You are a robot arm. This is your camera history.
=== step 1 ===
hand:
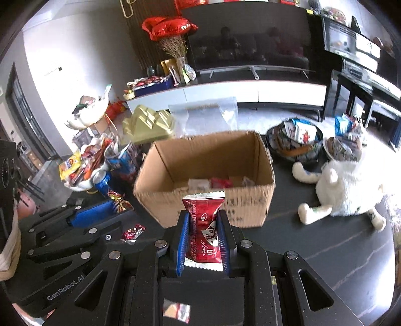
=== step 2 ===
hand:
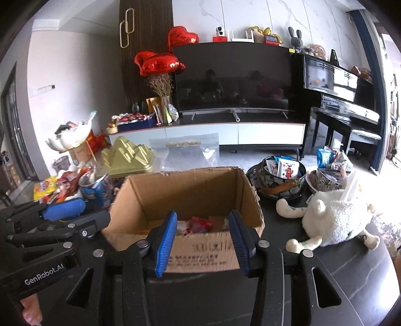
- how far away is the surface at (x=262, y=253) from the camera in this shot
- Maybe 7.2 centimeters.
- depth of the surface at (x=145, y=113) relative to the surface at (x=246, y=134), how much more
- by 22.6 centimeters
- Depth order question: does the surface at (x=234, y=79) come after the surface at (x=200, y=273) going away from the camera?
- yes
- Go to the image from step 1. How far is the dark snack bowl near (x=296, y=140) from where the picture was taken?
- I'd say 37.5 centimeters.
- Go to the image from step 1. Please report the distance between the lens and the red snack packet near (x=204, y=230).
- Estimated at 10.8 centimeters.
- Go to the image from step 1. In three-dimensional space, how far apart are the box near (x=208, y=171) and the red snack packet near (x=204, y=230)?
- That's roughly 28.8 centimeters.
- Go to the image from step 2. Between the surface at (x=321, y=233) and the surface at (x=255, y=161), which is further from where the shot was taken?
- I'd go with the surface at (x=255, y=161).
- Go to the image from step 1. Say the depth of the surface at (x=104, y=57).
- I'd estimate 175.7 centimeters.
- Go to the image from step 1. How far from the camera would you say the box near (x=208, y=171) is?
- Roughly 39.1 centimeters from the viewpoint.
